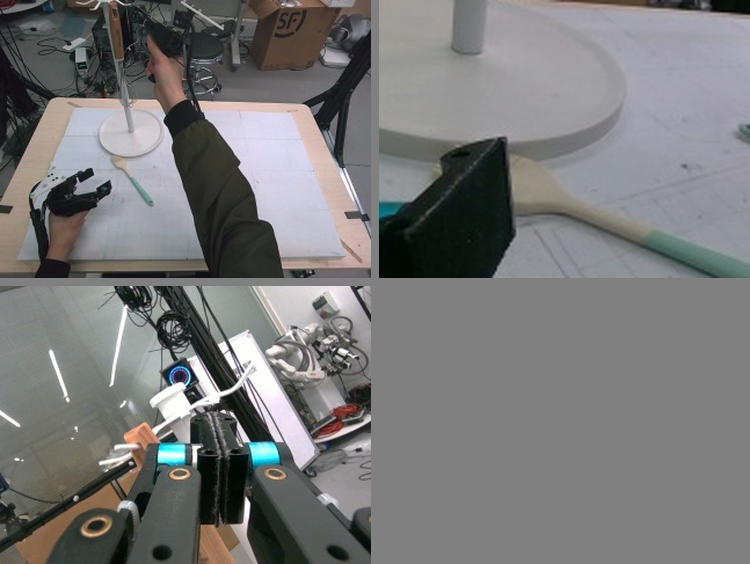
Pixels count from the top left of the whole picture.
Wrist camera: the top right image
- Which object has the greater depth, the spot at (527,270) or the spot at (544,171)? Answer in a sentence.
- The farther one is the spot at (544,171).
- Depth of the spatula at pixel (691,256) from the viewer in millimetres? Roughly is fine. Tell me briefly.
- Roughly 193 millimetres.
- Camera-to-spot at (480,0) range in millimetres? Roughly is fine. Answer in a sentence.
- The spot at (480,0) sits about 282 millimetres away.
